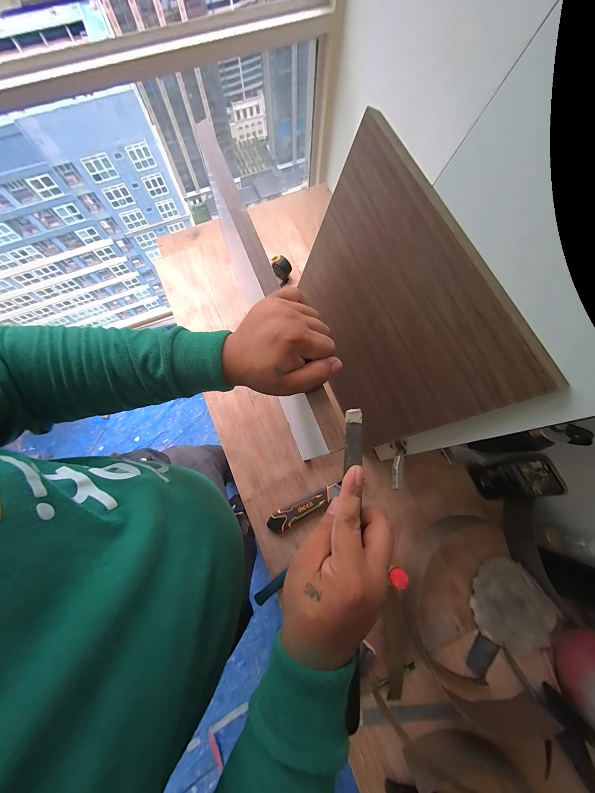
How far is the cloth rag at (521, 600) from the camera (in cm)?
59.6
